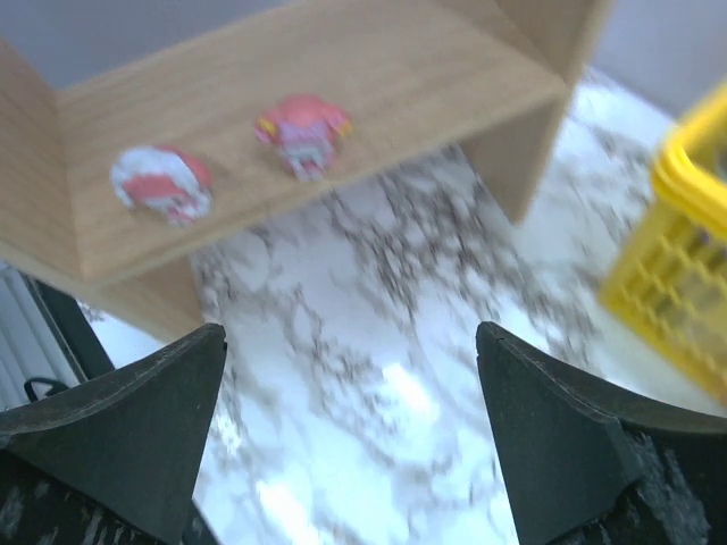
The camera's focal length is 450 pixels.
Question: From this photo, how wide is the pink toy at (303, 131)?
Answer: 5.1 centimeters

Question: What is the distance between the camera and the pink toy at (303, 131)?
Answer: 26.8 centimeters

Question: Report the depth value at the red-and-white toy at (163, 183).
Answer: 26.7 centimeters

